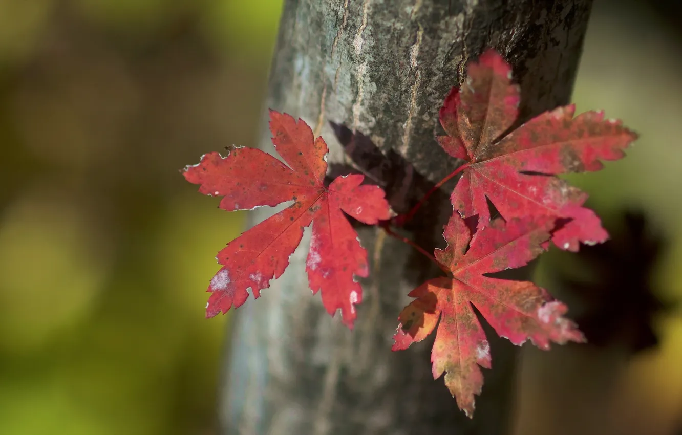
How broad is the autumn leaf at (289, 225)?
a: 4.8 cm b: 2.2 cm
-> a: 4.8 cm
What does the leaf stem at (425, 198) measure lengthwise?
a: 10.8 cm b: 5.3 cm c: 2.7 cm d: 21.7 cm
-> c: 2.7 cm
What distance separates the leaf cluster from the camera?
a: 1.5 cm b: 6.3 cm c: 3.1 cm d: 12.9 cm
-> d: 12.9 cm
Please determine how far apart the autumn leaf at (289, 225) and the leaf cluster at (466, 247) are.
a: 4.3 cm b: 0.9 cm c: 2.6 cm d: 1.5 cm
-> a: 4.3 cm
